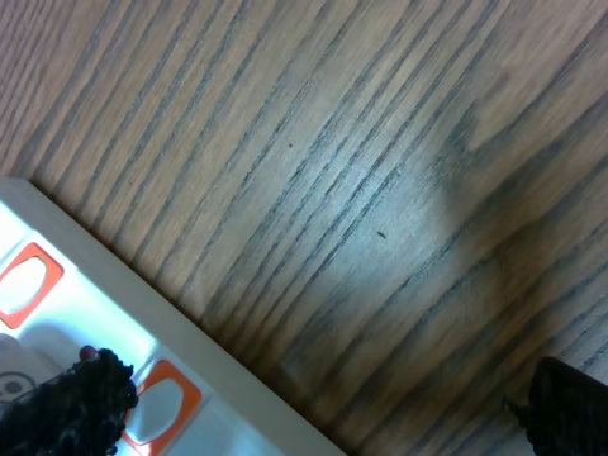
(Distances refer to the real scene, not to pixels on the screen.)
distance from the point at <165, 337> to the point at <546, 250> ... 0.11 m.
front-most of the point at <165, 337>, the point at <66, 109> ... The point at <165, 337>.
the point at <343, 227> depth ... 0.12 m.
viewer distance to the point at <390, 390> ... 0.11 m.
